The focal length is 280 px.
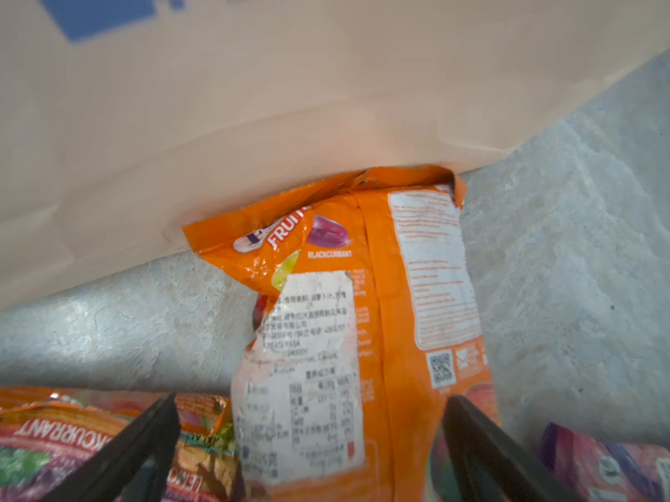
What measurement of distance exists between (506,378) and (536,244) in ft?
0.25

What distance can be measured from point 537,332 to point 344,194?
0.15m

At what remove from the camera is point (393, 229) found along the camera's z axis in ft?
0.37

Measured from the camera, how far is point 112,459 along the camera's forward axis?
0.06 m

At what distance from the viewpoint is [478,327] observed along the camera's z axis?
0.420ft

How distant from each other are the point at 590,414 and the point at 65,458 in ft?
0.86

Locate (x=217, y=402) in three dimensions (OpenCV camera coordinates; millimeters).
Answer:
(-53, 63, 120)

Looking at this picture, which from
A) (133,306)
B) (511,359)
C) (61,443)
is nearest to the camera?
(61,443)

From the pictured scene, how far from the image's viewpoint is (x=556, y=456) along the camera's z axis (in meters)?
0.16

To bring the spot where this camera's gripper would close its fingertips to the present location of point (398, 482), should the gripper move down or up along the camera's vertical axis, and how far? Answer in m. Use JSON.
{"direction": "down", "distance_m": 0.023}

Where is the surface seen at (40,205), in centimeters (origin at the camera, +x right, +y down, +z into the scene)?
(-6.6, -1.0, 5.8)

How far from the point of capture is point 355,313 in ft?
0.32

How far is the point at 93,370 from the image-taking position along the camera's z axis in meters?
0.12

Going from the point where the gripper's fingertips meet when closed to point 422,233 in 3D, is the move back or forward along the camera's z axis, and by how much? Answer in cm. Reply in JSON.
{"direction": "forward", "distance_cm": 2.7}

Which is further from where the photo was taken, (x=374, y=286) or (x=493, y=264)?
(x=493, y=264)

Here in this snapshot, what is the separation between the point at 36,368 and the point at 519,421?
0.25 m

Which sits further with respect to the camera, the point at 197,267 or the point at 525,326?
the point at 525,326

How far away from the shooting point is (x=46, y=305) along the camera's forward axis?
0.12m

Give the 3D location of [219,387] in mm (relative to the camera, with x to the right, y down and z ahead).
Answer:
(-56, 62, 132)

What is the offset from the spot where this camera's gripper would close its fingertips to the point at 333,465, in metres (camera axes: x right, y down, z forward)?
(0.008, 0.013, -0.004)

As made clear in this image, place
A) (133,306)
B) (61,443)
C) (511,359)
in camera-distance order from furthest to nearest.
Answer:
(511,359) > (133,306) > (61,443)

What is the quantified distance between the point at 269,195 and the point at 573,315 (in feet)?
0.64

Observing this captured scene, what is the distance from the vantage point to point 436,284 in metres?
0.12

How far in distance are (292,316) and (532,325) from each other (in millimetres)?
157

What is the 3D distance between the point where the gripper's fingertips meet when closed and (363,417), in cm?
1.8

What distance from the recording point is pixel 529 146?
184 mm

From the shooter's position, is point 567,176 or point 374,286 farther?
point 567,176
